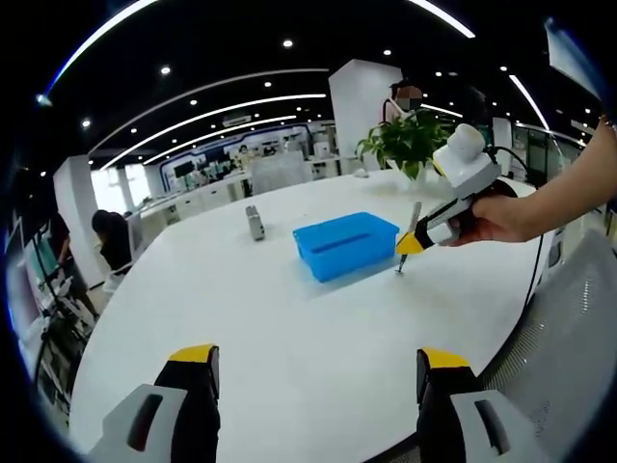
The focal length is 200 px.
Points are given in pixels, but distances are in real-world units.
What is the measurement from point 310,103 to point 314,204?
16.414 ft

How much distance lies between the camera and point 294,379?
186 millimetres

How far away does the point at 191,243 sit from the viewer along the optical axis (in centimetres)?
59.3

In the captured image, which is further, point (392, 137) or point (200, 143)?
point (200, 143)

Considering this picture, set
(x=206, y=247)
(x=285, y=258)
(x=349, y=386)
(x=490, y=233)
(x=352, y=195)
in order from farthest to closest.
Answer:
(x=352, y=195), (x=206, y=247), (x=285, y=258), (x=490, y=233), (x=349, y=386)

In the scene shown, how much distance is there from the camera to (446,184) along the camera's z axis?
1.959 ft

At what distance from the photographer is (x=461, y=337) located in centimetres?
18.6

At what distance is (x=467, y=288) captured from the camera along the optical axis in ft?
0.823

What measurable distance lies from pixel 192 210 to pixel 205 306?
2508mm

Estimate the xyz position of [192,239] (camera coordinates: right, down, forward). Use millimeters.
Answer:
(-453, -35, 625)

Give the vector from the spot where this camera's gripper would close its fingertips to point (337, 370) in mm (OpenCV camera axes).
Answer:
(16, 71, 74)

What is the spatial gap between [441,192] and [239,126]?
5.243 metres

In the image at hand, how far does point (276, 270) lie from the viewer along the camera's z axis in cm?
38.3

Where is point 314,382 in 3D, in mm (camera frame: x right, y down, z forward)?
(-5, 139, 181)

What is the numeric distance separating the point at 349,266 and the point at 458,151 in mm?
239

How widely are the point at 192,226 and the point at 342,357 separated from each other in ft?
2.861

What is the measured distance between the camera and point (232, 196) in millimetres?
2623

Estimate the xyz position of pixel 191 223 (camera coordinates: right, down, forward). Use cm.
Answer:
(-62.1, -12.7, 84.4)

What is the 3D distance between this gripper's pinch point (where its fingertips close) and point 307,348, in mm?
123

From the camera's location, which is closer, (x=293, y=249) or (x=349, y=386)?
(x=349, y=386)

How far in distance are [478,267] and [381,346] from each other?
24.3 cm

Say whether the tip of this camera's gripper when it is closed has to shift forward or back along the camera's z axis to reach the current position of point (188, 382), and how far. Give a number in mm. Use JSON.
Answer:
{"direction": "back", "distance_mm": 56}

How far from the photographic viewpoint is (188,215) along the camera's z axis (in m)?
2.253

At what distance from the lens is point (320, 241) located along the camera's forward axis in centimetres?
41.7

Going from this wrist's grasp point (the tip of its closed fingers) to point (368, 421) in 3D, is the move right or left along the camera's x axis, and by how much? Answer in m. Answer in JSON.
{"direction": "right", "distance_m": 0.042}

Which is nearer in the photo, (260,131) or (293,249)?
(293,249)

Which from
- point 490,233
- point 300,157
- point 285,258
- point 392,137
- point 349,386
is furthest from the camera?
point 300,157
